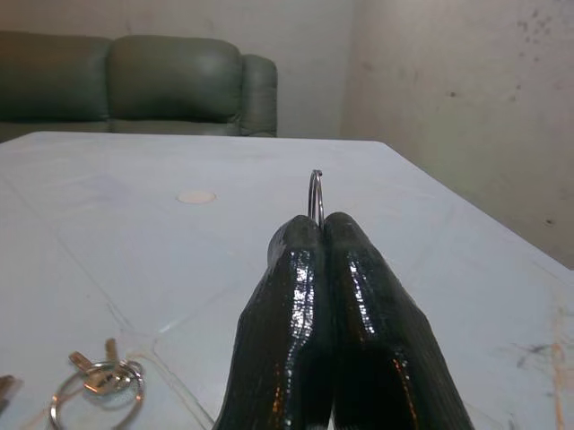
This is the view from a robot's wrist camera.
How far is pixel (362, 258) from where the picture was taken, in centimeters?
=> I'd say 7.2 centimeters.
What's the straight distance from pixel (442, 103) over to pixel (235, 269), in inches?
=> About 37.2 inches, straight-line.
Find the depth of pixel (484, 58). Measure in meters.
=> Around 0.856 meters.
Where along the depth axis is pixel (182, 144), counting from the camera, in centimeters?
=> Somewhere near 79.8 centimeters.
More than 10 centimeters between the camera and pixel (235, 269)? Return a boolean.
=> True
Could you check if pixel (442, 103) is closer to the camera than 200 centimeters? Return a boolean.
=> True
